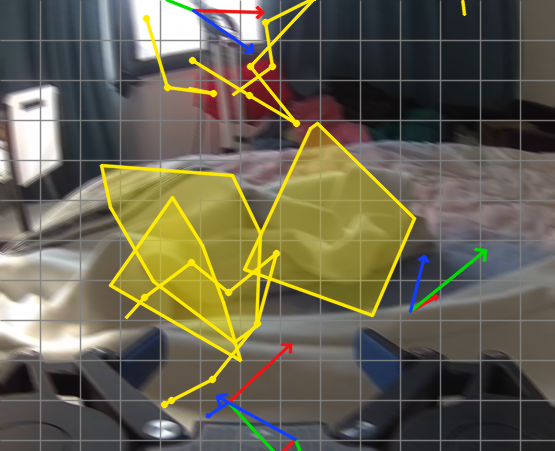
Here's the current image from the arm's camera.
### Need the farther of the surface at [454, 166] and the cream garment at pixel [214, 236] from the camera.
The surface at [454, 166].

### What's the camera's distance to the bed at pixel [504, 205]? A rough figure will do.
47 centimeters.

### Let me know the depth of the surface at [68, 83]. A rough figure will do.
137 centimeters.

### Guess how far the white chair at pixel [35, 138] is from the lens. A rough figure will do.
102 centimeters.

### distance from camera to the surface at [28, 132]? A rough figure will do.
96 centimeters.

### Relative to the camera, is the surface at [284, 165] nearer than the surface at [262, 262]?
No.

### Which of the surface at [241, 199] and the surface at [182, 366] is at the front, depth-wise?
The surface at [182, 366].

